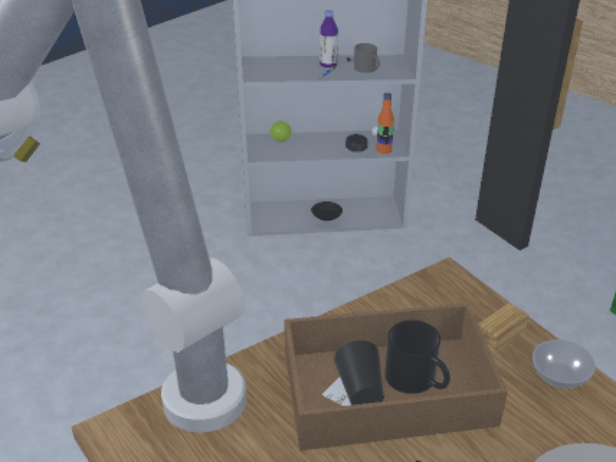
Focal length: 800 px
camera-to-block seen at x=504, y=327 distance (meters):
1.27
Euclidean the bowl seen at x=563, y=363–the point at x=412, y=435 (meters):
0.30
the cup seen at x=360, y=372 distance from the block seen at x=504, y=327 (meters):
0.28
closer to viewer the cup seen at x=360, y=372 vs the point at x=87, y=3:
point at x=87, y=3
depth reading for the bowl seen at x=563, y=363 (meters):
1.25
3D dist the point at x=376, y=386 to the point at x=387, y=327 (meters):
0.15
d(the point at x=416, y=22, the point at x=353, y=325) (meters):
1.80
